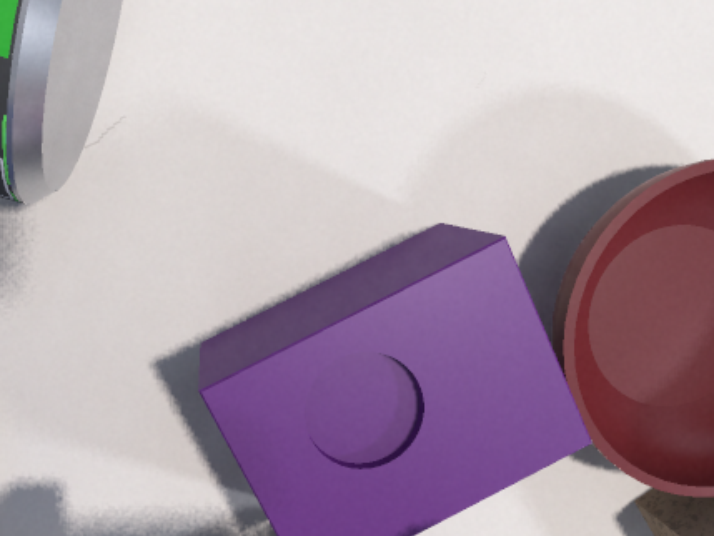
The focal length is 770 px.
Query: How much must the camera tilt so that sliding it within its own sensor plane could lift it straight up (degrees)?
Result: 77 deg
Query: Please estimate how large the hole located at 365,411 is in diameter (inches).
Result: 1.1 inches
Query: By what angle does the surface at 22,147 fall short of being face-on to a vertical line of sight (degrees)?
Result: 60 deg
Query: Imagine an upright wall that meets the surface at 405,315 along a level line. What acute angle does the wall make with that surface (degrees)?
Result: 90 deg
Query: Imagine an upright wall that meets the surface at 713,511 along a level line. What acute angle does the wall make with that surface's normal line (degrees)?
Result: 90 deg
